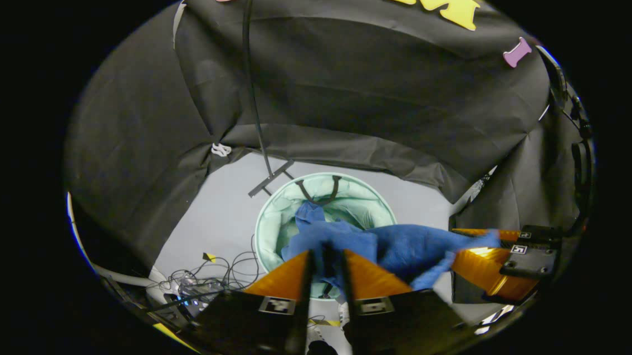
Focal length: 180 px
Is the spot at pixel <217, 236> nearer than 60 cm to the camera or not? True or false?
False.
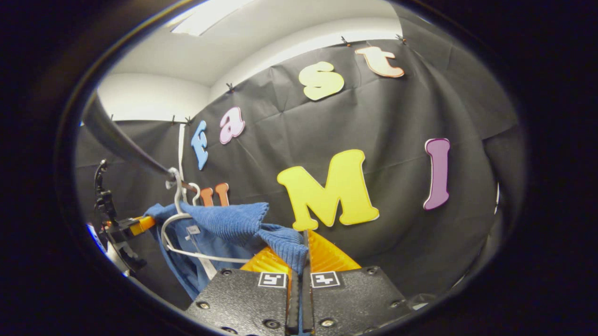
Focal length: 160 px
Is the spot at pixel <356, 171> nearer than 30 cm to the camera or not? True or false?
False.
